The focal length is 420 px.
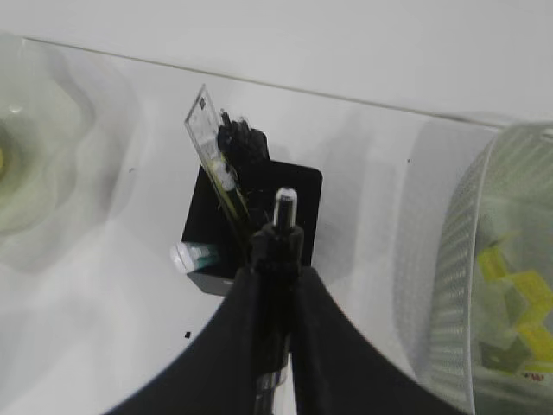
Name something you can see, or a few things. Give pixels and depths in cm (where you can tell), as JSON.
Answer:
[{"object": "pen", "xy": [278, 226], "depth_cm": 11.7}, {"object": "clear ruler", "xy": [212, 155]}, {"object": "holder", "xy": [295, 185]}]

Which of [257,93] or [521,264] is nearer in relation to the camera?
[521,264]

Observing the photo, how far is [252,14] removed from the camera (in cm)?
42.6

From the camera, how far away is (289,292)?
0.359ft

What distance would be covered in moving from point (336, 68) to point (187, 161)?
16.6 cm

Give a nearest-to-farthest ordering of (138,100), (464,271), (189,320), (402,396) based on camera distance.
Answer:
(402,396)
(464,271)
(189,320)
(138,100)

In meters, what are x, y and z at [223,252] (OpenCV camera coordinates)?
(-0.036, 0.040, 0.275)

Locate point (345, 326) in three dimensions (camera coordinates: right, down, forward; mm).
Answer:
(13, 27, 85)

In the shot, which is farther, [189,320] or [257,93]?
[257,93]

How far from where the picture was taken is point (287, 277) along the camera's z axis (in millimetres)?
113

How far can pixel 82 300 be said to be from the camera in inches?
12.95

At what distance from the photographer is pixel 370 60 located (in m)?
0.410

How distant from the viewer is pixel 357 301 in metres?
0.332

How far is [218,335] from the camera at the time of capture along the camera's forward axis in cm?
8.3

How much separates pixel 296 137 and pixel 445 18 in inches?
7.87

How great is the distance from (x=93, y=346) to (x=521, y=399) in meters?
0.315

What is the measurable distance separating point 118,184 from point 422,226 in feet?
0.852

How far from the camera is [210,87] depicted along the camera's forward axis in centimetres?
39.9
